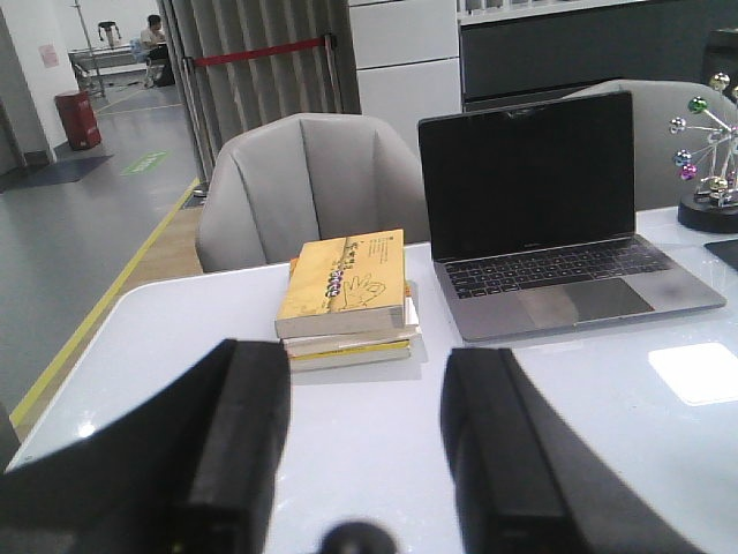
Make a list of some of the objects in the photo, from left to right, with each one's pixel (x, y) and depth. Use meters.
- beige chair: [283, 185], 1.146 m
- yellow book: [354, 283], 0.673 m
- yellow book: [400, 349], 0.631 m
- gray laptop: [532, 211], 0.815 m
- beige chair: [659, 184], 1.051 m
- colorful ball ornament: [677, 125], 0.809 m
- colorful ball ornament: [683, 157], 0.804 m
- colorful ball ornament: [687, 171], 0.830 m
- colorful ball ornament: [697, 105], 0.775 m
- colorful ball ornament: [716, 184], 0.832 m
- colorful ball ornament: [720, 81], 0.776 m

